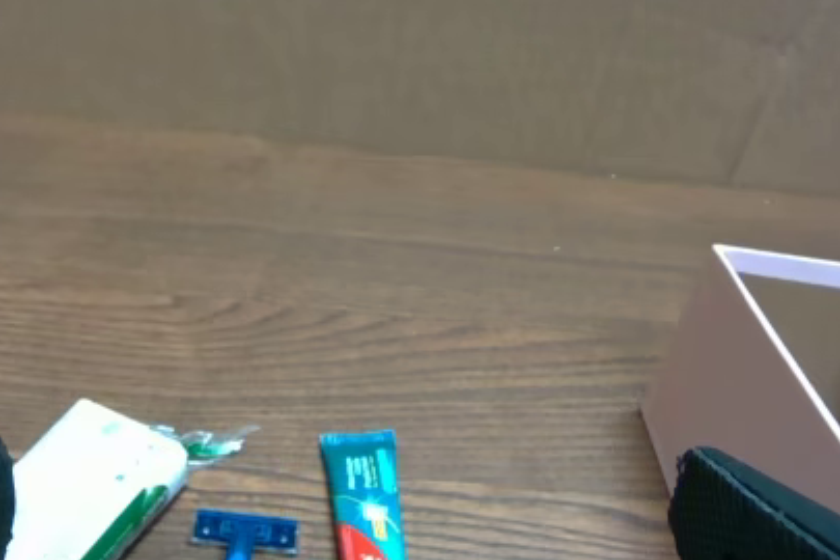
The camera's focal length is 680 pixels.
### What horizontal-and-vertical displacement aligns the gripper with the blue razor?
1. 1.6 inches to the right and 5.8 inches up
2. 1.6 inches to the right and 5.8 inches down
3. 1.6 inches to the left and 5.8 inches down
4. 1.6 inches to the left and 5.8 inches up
3

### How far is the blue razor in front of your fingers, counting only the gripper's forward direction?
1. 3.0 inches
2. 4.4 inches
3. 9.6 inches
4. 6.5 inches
2

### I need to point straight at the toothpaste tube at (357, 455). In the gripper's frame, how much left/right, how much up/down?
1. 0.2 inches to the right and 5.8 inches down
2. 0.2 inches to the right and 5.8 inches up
1

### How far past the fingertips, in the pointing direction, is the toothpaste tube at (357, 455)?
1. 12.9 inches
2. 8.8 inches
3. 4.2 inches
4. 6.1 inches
4

